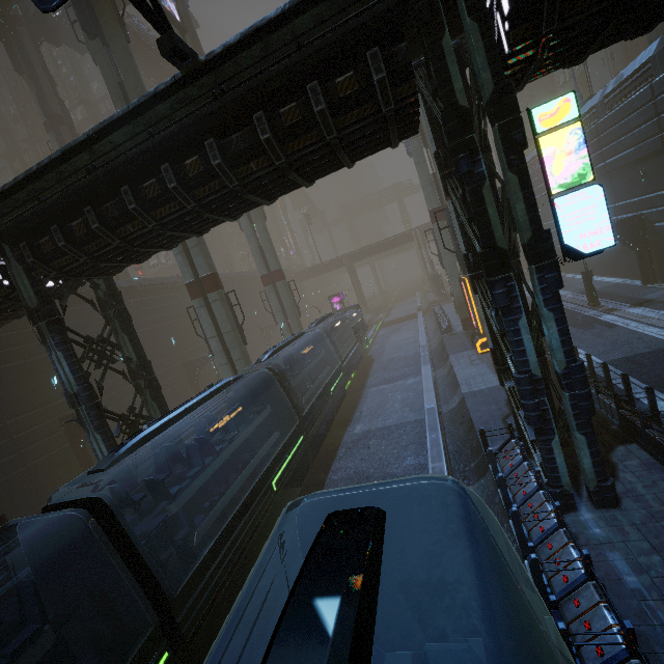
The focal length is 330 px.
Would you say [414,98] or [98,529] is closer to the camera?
[98,529]

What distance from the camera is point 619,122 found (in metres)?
21.9

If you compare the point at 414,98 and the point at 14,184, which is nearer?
the point at 414,98

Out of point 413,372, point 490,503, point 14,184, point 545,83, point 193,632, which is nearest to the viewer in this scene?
point 193,632

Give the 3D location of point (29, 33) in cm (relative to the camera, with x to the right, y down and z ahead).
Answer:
(-2865, -2826, 3145)

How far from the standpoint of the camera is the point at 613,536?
23.5ft

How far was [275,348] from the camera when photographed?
1680 cm

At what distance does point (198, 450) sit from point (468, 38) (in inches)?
459

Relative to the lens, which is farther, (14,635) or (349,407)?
(349,407)

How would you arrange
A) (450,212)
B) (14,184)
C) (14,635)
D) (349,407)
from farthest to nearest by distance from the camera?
(349,407) → (450,212) → (14,184) → (14,635)

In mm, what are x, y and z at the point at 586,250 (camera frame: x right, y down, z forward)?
(5319, -1701, 6934)

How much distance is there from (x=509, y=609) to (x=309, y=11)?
9749 mm

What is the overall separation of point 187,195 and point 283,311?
72.2ft

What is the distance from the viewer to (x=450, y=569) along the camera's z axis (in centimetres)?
362

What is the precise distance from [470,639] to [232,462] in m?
10.6

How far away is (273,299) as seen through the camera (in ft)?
100.0

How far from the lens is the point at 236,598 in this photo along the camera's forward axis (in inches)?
337

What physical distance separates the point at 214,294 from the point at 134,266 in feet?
155

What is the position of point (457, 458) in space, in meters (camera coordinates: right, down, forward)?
(4.99, 5.03, 13.25)

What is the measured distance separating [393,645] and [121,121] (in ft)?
35.2

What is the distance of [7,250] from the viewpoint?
10.5 meters

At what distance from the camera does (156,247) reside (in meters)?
10.7

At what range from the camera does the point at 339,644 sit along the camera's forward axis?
1.80m
